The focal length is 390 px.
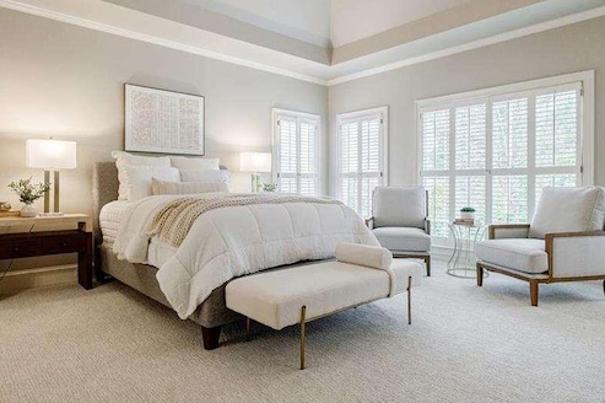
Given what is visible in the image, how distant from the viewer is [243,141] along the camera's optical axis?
18.5 feet

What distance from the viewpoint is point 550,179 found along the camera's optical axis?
4.41 meters

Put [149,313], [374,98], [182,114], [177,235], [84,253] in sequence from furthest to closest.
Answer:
[374,98] > [182,114] > [84,253] > [149,313] > [177,235]

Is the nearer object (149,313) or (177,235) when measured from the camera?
(177,235)

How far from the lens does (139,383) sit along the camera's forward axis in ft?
6.37

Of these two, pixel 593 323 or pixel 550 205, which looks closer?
pixel 593 323

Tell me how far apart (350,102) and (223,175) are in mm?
2785

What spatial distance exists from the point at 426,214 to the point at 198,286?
352cm

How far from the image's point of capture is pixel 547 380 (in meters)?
2.04

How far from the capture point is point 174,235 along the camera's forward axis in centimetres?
254

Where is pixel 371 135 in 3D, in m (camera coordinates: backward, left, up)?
(-6.12, -1.07, 1.03)

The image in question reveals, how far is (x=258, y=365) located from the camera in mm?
2154

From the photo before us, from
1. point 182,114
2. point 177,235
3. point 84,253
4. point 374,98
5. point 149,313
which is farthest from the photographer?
point 374,98

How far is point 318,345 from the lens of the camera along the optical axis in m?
2.42

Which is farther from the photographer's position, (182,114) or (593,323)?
(182,114)

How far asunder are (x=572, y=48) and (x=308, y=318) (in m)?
4.21

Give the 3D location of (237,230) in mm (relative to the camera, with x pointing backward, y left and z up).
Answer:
(-2535, 429, -188)

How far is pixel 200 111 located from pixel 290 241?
9.95 ft

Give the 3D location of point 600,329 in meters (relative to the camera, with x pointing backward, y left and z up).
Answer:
(-2.77, -2.06, -0.89)

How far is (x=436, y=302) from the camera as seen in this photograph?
3354 millimetres

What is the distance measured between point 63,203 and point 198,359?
2.81 metres

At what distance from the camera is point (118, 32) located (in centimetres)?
438

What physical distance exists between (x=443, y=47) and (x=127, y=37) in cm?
396
